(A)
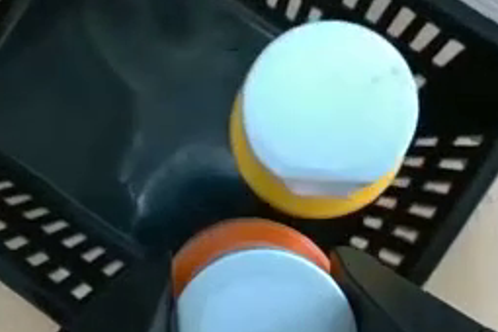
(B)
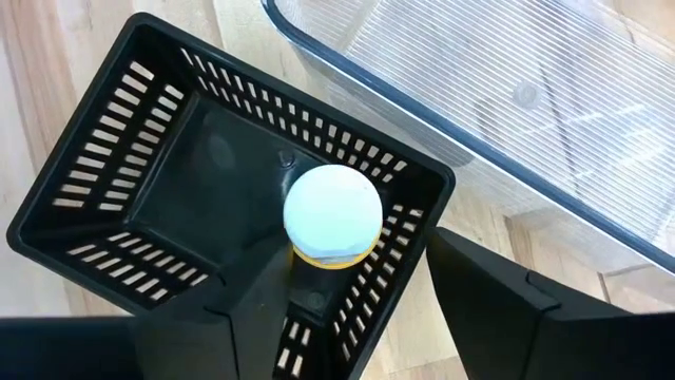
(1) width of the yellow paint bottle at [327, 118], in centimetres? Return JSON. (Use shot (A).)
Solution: {"estimate_cm": 2.7}
